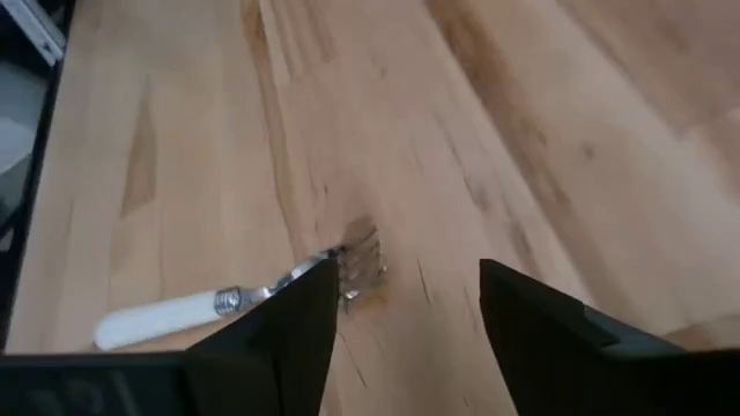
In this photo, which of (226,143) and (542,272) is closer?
(542,272)

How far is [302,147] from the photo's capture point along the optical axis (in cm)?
18.4

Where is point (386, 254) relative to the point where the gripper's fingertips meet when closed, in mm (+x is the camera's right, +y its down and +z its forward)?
(-6, -1, 36)

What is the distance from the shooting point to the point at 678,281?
0.103 m

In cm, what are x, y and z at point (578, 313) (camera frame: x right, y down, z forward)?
(3.9, 2.0, 7.1)

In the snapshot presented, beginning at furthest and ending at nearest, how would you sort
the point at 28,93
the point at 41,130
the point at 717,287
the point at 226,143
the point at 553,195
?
the point at 28,93, the point at 41,130, the point at 226,143, the point at 553,195, the point at 717,287

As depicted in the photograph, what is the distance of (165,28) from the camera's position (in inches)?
11.57

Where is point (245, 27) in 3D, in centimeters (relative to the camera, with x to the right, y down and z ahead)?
(-8.5, -11.9, 24.4)

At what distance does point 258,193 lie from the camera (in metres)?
0.186

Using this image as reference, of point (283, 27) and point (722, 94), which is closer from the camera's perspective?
point (722, 94)

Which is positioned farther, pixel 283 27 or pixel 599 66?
pixel 283 27

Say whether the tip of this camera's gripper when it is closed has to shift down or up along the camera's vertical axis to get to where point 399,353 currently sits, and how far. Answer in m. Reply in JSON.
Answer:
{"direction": "down", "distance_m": 0.031}

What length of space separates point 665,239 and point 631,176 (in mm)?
22

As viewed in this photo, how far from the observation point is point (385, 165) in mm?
159

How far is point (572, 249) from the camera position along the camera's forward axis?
0.117 meters

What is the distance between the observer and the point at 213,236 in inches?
7.47

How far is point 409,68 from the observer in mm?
171

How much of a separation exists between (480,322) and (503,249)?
0.026 m

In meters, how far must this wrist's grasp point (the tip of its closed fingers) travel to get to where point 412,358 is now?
0.037

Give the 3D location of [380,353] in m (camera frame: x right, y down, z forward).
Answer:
(0.002, 0.051, 0.133)

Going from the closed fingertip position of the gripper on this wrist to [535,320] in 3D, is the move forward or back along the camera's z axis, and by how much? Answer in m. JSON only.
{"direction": "back", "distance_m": 0.035}

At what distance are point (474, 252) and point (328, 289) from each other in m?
0.061

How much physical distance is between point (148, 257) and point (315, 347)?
17.0 centimetres

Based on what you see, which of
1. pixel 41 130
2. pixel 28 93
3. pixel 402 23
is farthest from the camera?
pixel 28 93

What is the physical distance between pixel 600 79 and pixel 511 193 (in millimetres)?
51

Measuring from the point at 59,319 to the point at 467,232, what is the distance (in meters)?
0.247

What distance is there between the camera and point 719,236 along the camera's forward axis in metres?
0.103
